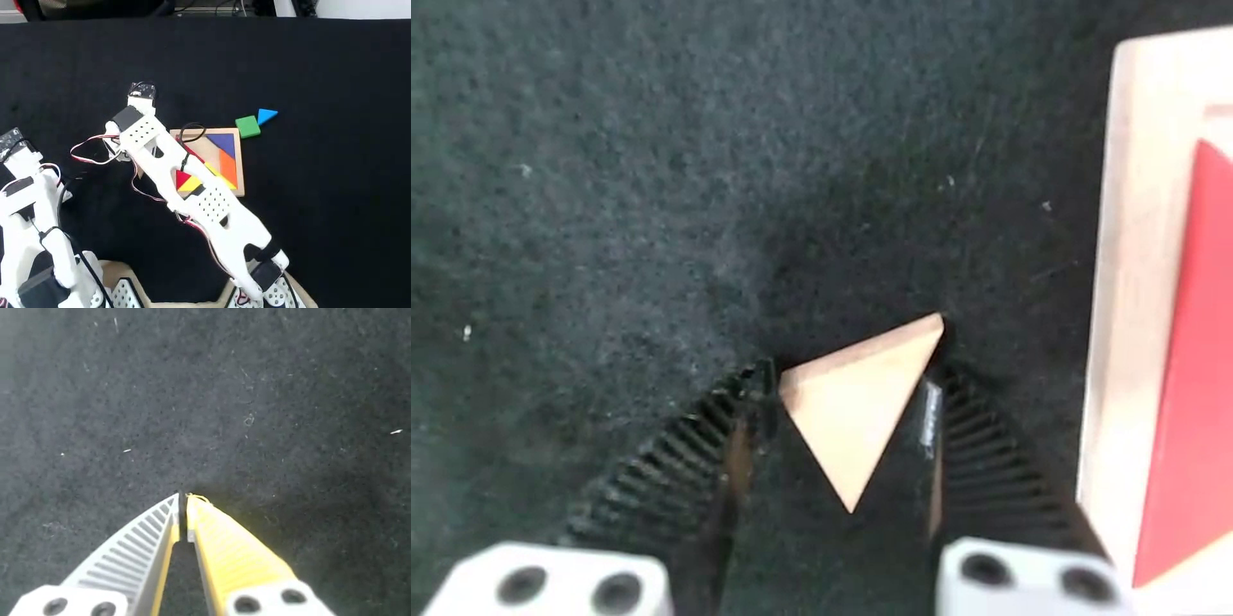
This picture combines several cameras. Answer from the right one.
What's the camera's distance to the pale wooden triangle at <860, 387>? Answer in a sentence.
The photo places the pale wooden triangle at <860, 387> at a depth of 12.3 centimeters.
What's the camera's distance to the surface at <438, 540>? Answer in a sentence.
The photo places the surface at <438, 540> at a depth of 16.4 centimeters.
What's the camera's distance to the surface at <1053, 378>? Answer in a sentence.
The photo places the surface at <1053, 378> at a depth of 12.1 centimeters.
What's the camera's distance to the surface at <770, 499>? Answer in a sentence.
The photo places the surface at <770, 499> at a depth of 14.3 centimeters.
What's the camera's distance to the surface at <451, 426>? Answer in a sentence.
The photo places the surface at <451, 426> at a depth of 14.5 centimeters.
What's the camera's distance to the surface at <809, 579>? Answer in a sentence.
The photo places the surface at <809, 579> at a depth of 15.4 centimeters.
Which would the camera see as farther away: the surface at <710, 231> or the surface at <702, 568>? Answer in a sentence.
Comparing the surface at <702, 568> and the surface at <710, 231>, the more distant object is the surface at <710, 231>.
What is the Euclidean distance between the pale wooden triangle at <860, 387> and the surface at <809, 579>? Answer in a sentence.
A straight line from the pale wooden triangle at <860, 387> to the surface at <809, 579> would be 6.5 centimeters long.
